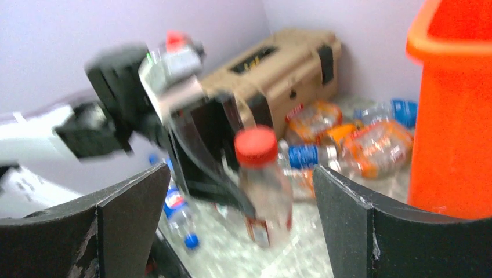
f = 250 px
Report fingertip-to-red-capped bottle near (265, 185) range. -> About 3.7 inches from the red-capped bottle near (265, 185).
